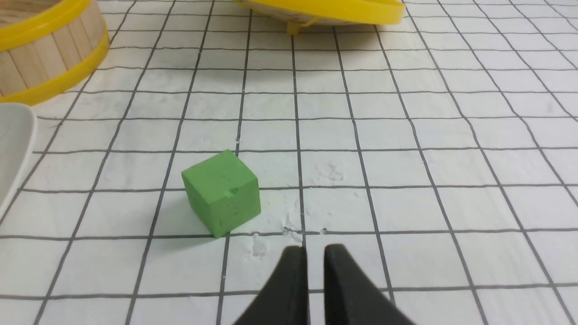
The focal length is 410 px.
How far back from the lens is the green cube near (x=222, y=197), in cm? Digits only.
23.9

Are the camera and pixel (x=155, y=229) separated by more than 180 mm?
Yes.

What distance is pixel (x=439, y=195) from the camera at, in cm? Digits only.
29.0

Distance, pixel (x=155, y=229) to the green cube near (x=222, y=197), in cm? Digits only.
6.0

